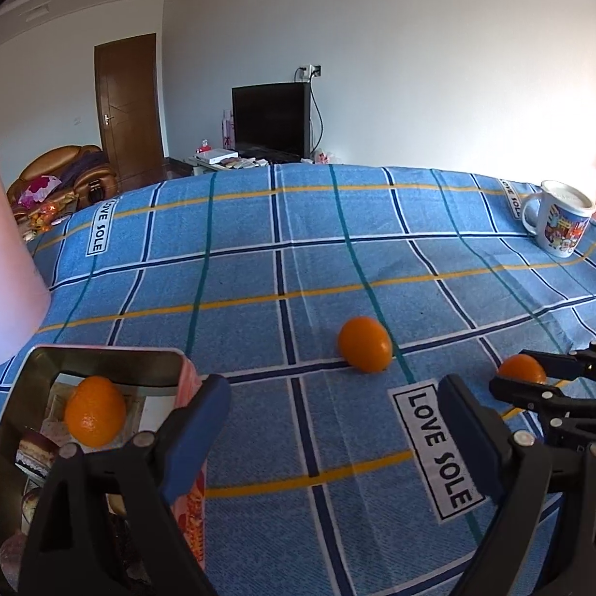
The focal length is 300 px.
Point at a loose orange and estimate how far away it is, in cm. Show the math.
Location: (364, 350)
Edges: (344, 323), (387, 367)
Size in pixels = √((387 - 344)² + (367 - 323)²) = 62 px
Real size ≈ 4.2 cm
Depth = focal length × real size / size in pixels = 300 × 4.2 / 62 = 20.3 cm
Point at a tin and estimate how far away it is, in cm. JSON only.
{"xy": [98, 354], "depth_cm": 14.5}
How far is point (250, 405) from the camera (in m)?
0.176
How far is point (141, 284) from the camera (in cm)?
26.1
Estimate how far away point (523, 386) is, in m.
0.153
